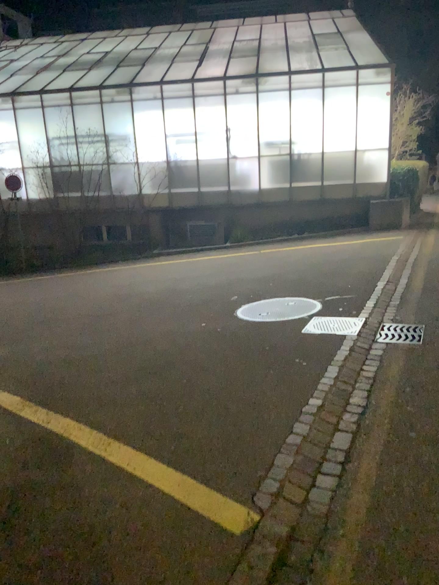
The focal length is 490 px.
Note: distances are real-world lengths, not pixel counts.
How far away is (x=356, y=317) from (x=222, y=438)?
2.55 meters

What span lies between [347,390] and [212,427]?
101 cm

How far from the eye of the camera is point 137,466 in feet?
8.57

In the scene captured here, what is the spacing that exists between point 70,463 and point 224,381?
4.26 feet

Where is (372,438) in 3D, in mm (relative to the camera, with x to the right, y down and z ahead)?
(874, 866, 2764)

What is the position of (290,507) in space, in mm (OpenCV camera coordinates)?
(329, 1015, 2236)

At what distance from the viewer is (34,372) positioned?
14.1ft

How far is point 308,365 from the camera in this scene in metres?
3.79

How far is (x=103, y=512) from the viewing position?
7.40 ft

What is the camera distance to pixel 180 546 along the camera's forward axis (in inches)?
79.2

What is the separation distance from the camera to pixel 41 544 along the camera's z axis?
208 cm

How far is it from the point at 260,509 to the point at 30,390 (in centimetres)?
238

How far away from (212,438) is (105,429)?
0.72 m

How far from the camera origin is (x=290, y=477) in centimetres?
244

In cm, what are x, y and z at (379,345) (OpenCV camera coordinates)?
(138, 51, 419)

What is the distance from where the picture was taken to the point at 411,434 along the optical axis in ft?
9.08

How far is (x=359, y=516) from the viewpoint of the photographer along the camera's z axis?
216cm
